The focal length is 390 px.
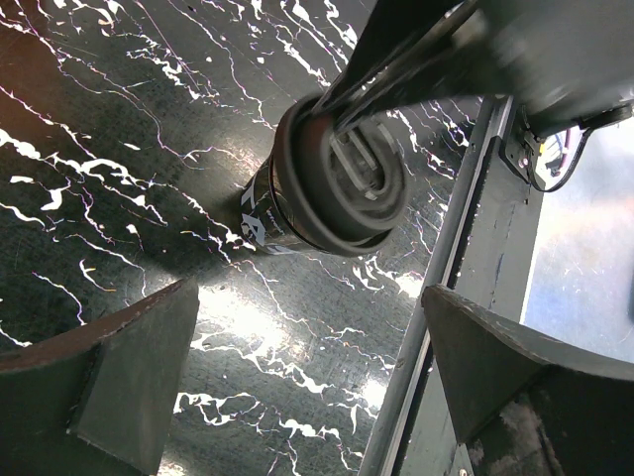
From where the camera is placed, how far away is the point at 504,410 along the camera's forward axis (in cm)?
8.8

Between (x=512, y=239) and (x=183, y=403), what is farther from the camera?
(x=512, y=239)

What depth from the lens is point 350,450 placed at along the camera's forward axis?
0.324 m

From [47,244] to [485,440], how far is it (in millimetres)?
257

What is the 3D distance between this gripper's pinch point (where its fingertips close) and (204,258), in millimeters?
161

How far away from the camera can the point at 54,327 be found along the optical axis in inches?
9.11

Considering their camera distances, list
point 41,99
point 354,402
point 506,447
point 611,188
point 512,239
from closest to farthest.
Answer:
point 506,447 → point 41,99 → point 354,402 → point 512,239 → point 611,188

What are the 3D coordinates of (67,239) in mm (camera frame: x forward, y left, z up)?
(242, 159, 1)

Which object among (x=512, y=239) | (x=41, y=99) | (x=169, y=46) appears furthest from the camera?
(x=512, y=239)

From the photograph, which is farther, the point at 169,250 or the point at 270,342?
the point at 270,342

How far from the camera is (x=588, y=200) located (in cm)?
64.2

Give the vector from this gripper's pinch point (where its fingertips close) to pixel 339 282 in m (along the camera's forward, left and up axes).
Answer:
(0.199, -0.021, -0.017)

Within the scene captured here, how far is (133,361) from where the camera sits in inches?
3.72

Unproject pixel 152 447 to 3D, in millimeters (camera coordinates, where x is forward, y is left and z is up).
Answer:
(107, 46, -57)

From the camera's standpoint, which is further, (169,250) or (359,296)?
(359,296)

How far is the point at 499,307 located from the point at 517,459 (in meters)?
0.417

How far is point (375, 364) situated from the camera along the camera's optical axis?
1.164 feet

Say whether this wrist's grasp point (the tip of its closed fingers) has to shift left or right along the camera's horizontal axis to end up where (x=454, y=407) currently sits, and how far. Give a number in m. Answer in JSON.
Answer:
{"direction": "right", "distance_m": 0.044}

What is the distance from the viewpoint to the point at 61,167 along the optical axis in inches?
9.74

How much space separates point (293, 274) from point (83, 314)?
153 mm

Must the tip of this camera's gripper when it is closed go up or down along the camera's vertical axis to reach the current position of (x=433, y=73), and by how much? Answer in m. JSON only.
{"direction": "up", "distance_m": 0.073}

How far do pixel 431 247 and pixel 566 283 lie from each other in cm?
27.6

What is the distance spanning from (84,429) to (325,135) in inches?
5.54

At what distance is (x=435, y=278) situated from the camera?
1.371 ft

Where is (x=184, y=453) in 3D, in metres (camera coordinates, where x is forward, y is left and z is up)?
(0.257, 0.090, -0.142)

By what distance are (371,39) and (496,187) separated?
433 mm

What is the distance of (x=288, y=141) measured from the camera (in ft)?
0.589
